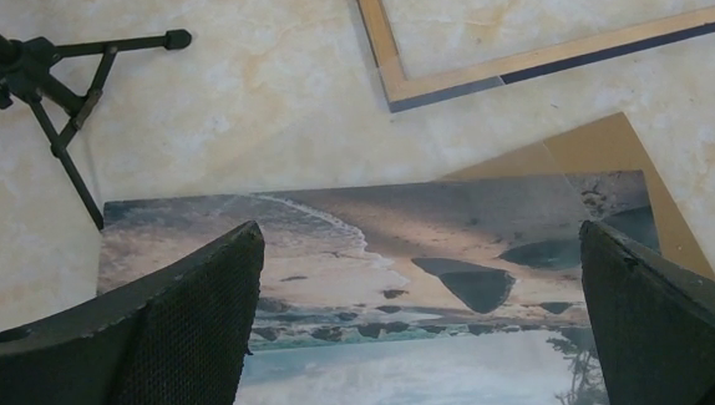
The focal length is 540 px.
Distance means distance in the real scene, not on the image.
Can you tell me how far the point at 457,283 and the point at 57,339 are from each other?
0.32 meters

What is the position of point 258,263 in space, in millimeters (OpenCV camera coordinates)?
(-26, 16, 150)

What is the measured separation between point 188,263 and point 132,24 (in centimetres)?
41.5

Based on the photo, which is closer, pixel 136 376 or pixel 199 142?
pixel 136 376

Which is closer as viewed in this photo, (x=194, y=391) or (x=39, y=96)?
(x=194, y=391)

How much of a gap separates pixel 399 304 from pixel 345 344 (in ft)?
0.14

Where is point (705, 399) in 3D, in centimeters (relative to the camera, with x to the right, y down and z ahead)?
(5.4, 3.1, 7.9)

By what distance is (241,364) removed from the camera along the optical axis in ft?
0.45

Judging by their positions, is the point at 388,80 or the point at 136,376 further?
the point at 388,80

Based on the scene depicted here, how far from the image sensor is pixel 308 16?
453 mm

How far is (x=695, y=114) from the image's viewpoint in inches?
15.53

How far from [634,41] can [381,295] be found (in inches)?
11.21

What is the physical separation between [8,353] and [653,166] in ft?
1.35

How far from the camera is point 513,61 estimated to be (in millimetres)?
412

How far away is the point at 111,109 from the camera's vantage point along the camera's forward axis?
1.457 feet

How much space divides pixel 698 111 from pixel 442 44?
21.3 cm

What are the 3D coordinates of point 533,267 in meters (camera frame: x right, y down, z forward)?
(0.124, 0.046, 0.370)

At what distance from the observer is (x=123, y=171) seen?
427mm

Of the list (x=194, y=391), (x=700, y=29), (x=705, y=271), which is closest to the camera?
(x=194, y=391)

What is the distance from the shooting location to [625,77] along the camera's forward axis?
41.0 centimetres

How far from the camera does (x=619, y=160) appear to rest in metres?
0.39

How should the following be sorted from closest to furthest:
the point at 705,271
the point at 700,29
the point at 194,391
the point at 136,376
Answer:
the point at 136,376 < the point at 194,391 < the point at 705,271 < the point at 700,29

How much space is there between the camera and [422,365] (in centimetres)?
36.0
